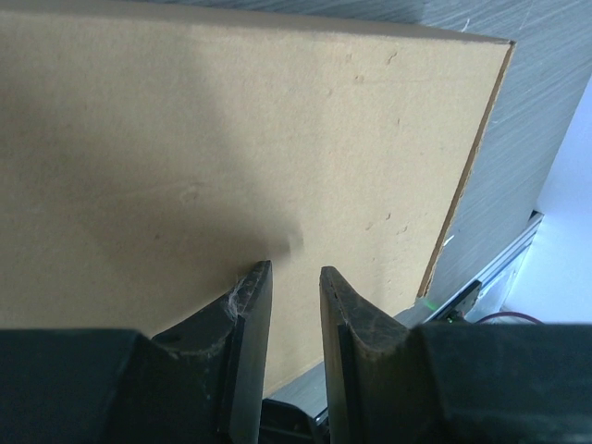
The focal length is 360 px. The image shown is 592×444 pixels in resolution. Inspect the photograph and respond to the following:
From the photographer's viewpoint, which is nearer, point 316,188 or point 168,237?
point 168,237

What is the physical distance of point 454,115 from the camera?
0.562 feet

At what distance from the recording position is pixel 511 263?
2.316 feet

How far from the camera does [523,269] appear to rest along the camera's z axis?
785 millimetres

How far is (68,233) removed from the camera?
9.4 centimetres

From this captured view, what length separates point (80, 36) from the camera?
0.075 meters

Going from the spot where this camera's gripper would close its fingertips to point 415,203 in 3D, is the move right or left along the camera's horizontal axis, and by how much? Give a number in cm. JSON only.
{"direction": "right", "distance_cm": 6.5}

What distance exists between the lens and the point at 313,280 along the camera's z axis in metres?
0.171

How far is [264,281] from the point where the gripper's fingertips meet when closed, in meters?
0.028

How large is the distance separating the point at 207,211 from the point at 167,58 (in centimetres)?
4.7

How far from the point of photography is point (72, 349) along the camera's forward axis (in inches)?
1.32

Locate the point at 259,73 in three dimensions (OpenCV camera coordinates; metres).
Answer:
(-0.011, -0.043, 0.104)

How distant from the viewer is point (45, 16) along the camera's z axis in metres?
0.071

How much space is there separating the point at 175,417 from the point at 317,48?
0.342 feet

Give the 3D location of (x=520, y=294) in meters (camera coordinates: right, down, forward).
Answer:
(0.512, 0.162, 0.820)

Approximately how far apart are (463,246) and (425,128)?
36.6 cm

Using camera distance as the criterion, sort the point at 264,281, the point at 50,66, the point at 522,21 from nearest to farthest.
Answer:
the point at 50,66
the point at 264,281
the point at 522,21

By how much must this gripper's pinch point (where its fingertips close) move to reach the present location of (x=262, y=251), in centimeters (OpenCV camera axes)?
(-1.1, -0.6, -0.8)

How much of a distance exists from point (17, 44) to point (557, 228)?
822mm

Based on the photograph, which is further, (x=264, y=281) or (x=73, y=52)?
(x=264, y=281)

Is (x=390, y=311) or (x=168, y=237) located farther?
(x=390, y=311)

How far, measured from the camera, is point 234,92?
0.102 m

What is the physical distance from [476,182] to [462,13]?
208 millimetres

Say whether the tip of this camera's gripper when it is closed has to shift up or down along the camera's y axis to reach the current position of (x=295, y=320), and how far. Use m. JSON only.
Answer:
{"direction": "down", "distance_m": 0.031}

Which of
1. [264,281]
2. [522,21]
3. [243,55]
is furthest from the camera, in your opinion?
[522,21]

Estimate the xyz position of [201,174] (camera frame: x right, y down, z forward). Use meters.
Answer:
(-0.029, -0.015, 0.109)
